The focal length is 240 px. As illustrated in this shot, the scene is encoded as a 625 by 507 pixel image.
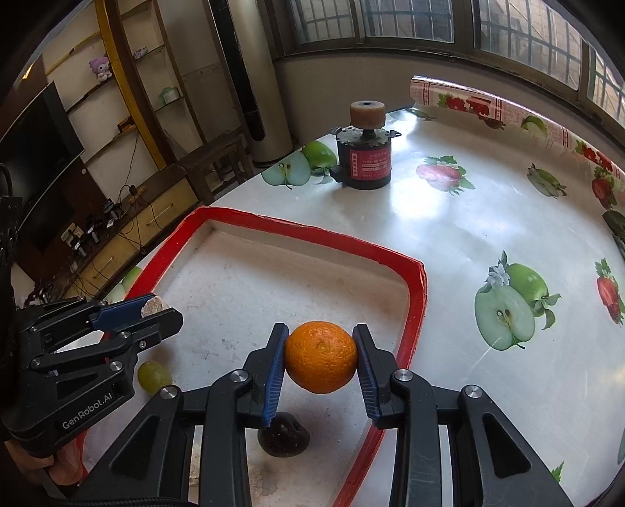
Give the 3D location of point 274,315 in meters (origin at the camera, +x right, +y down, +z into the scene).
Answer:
(-0.031, 0.033, 0.165)

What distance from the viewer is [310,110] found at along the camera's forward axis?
5.125 ft

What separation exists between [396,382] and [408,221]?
169 mm

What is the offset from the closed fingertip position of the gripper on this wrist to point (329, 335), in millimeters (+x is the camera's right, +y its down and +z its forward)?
(4, -8, -29)

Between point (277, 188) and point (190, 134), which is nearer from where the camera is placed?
point (277, 188)

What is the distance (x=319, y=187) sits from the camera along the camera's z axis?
0.26 meters

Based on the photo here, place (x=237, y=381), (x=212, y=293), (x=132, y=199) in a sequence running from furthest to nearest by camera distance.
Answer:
1. (x=132, y=199)
2. (x=212, y=293)
3. (x=237, y=381)

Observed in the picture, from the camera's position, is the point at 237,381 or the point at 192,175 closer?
the point at 237,381

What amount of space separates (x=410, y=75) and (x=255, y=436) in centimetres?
143.6

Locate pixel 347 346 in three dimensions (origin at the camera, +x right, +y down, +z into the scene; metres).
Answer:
(0.012, 0.034, 0.099)

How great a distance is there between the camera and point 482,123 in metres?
0.29

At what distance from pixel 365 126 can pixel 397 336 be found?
18.4 centimetres

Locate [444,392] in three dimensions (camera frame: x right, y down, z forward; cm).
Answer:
(4.5, 4.4, 6.9)

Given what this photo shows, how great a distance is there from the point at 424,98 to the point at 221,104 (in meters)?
1.80

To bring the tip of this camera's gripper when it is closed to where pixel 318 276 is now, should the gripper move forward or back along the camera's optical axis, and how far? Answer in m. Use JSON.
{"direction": "forward", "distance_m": 0.049}

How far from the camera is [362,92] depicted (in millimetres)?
1161

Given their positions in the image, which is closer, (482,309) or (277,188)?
(482,309)

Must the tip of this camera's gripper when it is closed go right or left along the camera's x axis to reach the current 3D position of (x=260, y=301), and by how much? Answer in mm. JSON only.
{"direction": "left", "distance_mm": 44}

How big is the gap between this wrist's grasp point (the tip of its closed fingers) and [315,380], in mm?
39

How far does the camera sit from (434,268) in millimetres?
175

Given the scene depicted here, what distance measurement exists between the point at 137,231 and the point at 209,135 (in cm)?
93.5

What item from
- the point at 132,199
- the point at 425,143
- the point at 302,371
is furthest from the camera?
the point at 132,199

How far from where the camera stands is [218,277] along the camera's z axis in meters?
0.19

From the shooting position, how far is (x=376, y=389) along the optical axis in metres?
0.07

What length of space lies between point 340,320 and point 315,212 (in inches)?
4.70

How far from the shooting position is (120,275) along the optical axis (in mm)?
1255

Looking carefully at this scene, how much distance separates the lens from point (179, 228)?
191 millimetres
